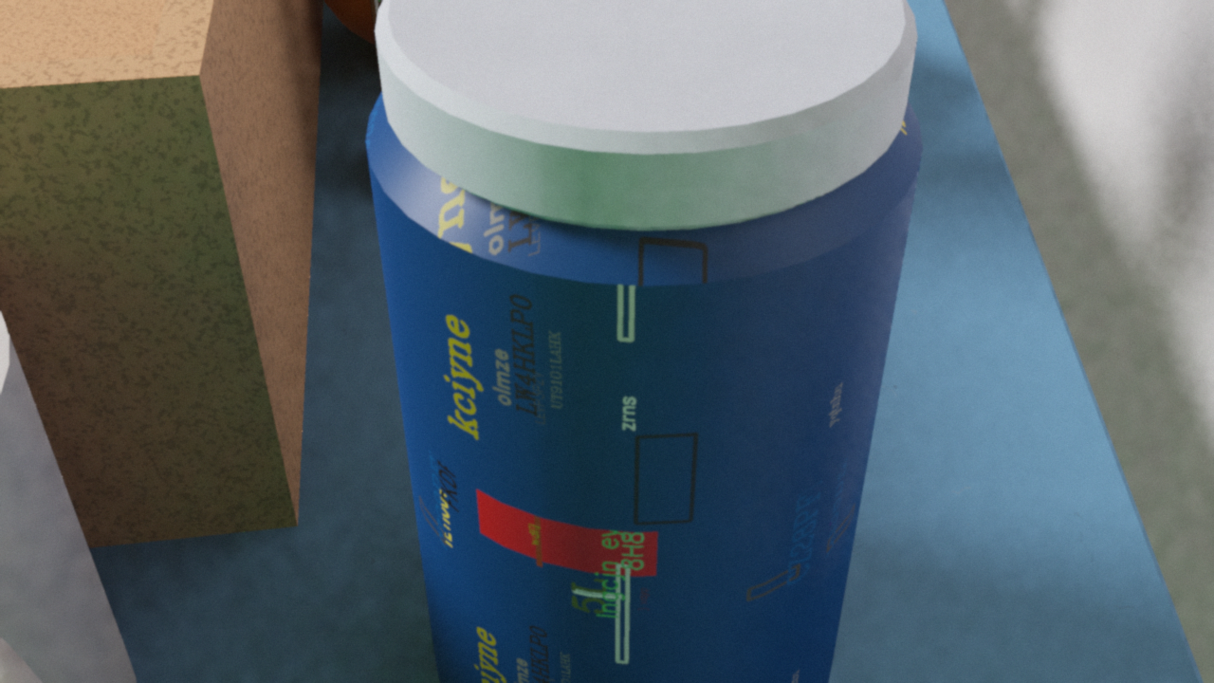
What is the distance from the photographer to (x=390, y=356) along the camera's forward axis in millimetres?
365

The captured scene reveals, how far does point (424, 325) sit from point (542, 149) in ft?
0.138

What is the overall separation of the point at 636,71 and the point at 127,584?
0.192m

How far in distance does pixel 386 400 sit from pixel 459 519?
5.33 inches

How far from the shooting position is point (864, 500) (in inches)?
12.73

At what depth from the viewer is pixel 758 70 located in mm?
178

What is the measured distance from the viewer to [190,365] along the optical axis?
282 mm

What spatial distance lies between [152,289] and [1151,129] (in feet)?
1.146

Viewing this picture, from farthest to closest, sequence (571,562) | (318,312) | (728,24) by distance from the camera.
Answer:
(318,312) > (571,562) > (728,24)

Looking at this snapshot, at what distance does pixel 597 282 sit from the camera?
0.174 m

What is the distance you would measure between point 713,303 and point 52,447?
0.179 meters

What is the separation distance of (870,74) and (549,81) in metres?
0.043

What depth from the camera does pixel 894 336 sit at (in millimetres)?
372

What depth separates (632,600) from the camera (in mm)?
215

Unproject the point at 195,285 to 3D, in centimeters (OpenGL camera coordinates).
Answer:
(-8.3, 1.1, -26.9)

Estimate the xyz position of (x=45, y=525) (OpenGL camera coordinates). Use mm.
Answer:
(-97, -32, -229)

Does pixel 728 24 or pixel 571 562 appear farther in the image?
pixel 571 562

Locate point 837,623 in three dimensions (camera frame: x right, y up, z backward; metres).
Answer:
(0.045, -0.055, -0.260)

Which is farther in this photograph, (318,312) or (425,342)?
(318,312)

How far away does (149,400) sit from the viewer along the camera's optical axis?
0.286m

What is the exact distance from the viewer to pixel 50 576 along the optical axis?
0.231 metres

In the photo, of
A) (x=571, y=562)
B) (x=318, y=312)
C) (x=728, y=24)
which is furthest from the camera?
(x=318, y=312)
